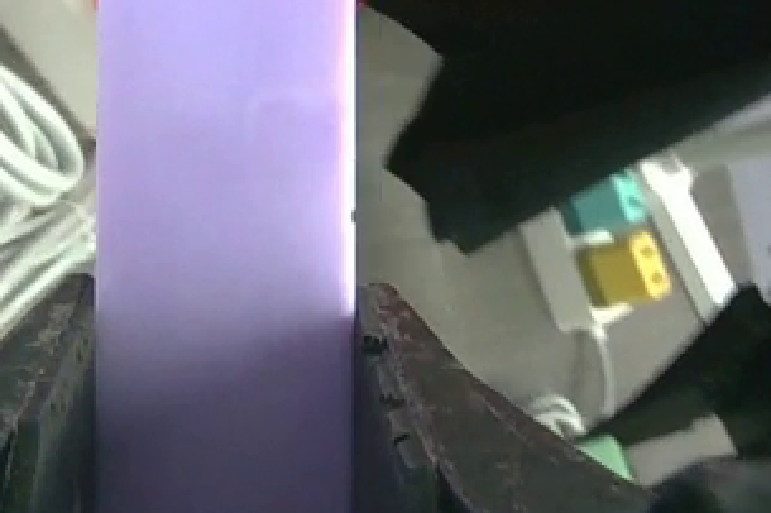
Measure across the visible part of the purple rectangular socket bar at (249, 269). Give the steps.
True span ≈ 2.8 cm
Edges: (97, 269), (352, 269)
Apparent span = 352 - 97 = 255 px
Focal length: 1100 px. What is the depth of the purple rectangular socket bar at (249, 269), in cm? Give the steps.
Distance = focal length * true span / apparent span = 1100 * 2.8 / 255 = 12.1 cm
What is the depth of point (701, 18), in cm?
40.2
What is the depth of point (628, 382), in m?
0.76
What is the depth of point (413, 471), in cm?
8.3
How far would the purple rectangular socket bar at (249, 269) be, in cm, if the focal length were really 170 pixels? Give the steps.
Distance = focal length * true span / apparent span = 170 * 2.8 / 255 = 1.9 cm
